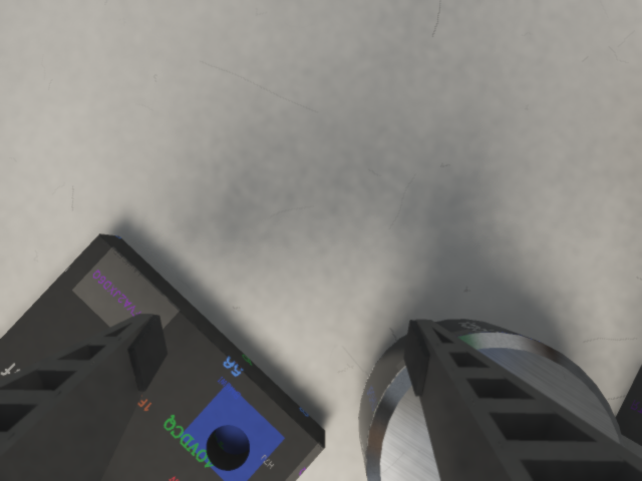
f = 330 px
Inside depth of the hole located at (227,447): 11 mm
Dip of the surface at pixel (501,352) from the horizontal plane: 3°
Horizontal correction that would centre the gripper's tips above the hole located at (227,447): 54 mm
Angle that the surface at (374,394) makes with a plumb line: 0°
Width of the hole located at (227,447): 17 mm
